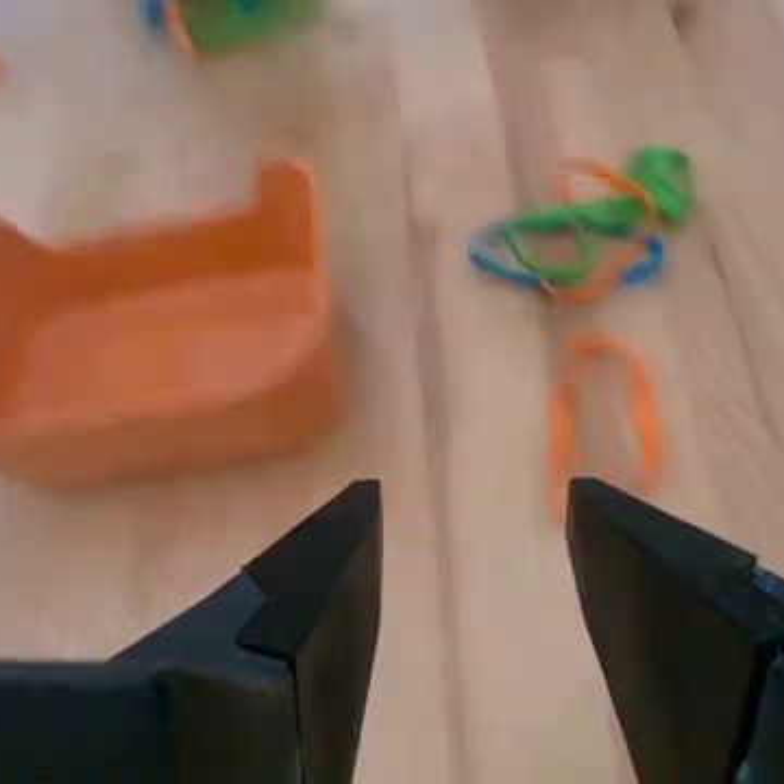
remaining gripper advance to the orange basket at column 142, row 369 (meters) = 0.18
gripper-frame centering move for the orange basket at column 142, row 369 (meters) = 0.12 to the left; 0.03 down
